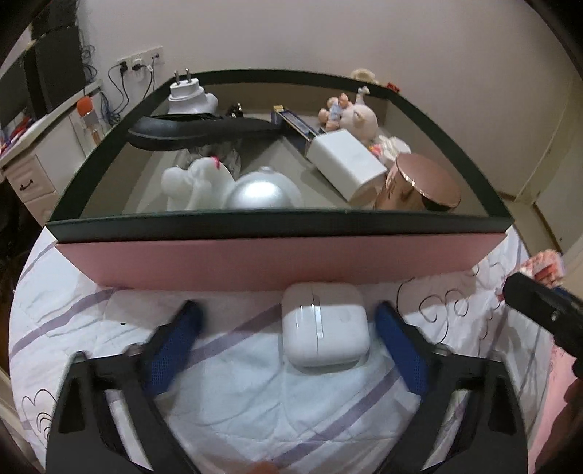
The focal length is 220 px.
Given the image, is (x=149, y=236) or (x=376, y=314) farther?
(x=376, y=314)

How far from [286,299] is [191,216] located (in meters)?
0.06

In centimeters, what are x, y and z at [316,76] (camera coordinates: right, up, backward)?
(3.7, 19.7, -21.8)

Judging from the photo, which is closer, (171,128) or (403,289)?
(171,128)

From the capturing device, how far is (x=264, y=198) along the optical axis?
9.5cm

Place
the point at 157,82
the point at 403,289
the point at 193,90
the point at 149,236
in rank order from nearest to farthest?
the point at 149,236, the point at 403,289, the point at 193,90, the point at 157,82

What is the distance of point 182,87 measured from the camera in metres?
0.16

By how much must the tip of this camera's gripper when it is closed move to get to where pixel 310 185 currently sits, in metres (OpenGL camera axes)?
(0.019, 0.075, -0.035)

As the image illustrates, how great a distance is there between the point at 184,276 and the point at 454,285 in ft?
0.57

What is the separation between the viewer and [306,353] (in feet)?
0.29

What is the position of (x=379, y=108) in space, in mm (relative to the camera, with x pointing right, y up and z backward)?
(125, 177, -246)

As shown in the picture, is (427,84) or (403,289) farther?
(427,84)

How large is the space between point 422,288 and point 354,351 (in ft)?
0.23

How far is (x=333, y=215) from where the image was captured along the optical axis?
77 mm

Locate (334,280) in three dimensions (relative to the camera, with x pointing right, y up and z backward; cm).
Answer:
(2.5, -2.1, -11.3)

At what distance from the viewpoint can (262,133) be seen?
172 millimetres

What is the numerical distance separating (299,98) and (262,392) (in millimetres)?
288

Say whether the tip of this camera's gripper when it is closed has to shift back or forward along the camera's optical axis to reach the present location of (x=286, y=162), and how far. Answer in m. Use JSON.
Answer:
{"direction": "forward", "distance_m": 0.051}

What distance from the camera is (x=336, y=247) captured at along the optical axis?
8.9 cm

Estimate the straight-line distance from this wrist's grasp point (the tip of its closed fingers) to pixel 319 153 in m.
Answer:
0.10

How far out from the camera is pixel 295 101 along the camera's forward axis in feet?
0.78

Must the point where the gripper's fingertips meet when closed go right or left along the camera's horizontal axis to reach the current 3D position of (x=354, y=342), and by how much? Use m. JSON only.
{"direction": "right", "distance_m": 0.031}

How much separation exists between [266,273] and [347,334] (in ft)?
0.15

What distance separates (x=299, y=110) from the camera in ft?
0.81

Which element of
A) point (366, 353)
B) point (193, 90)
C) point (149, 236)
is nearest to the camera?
point (149, 236)

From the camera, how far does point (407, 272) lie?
0.12 meters

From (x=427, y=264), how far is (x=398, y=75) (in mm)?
1185
